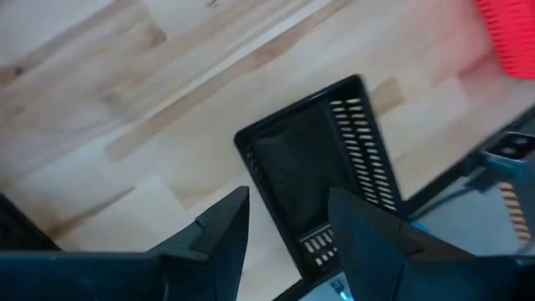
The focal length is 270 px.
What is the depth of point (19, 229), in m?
0.227
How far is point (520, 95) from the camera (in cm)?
31.6
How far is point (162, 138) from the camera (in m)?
0.244
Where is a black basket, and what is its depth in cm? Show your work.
Location: (311, 149)
Edge pixels: (269, 211), (386, 152)
Apparent span = sqrt((386 - 269)^2 + (211 - 152)^2) = 131 px
True span ≈ 12.1 cm
Distance = focal length * true span / apparent span = 270 * 12.1 / 131 = 24.9 cm
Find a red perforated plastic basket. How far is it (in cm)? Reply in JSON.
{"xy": [507, 13], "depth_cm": 26.1}
